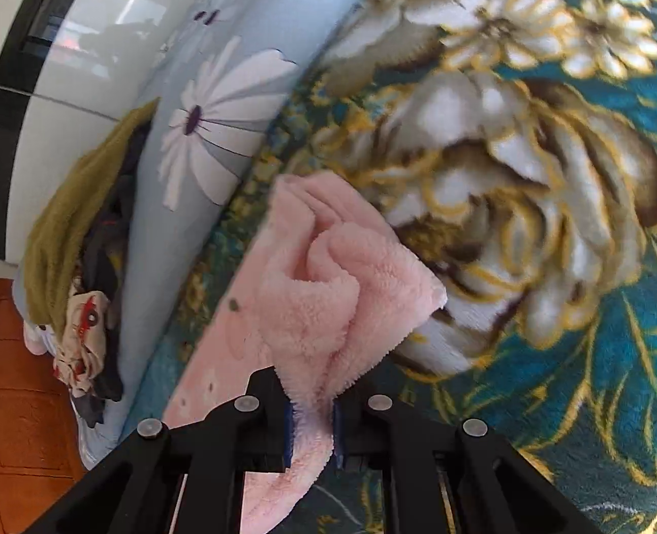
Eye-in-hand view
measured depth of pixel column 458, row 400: 12.3cm
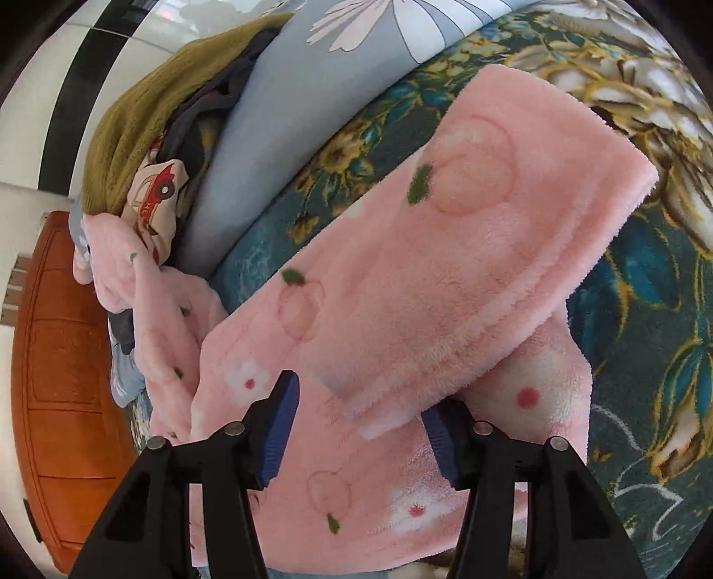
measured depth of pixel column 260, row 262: 23.4cm
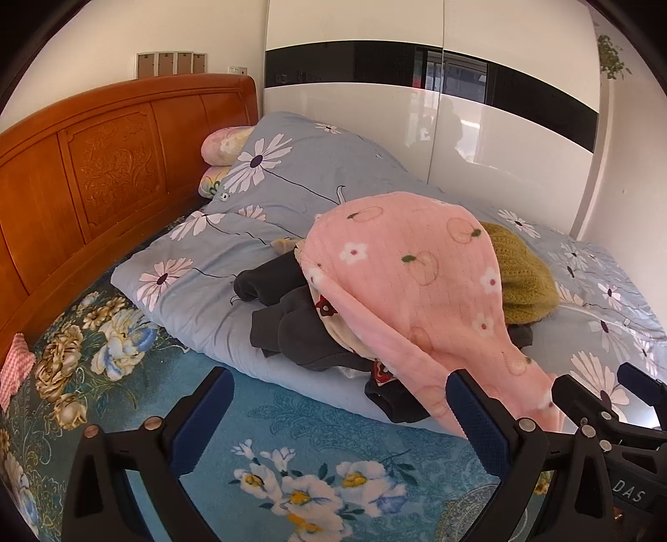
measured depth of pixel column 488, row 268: 28.5cm
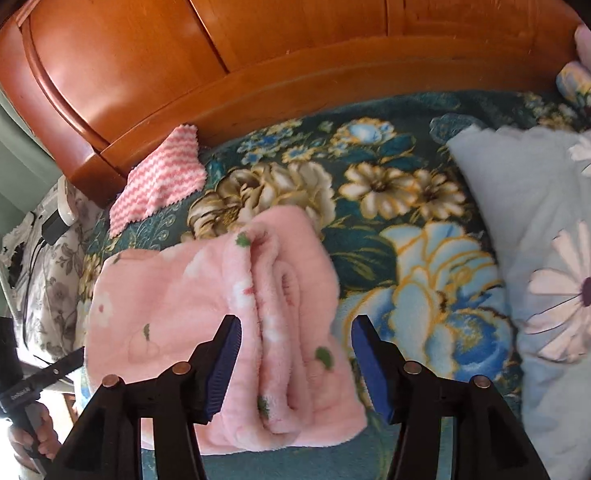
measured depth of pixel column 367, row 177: 28.5cm
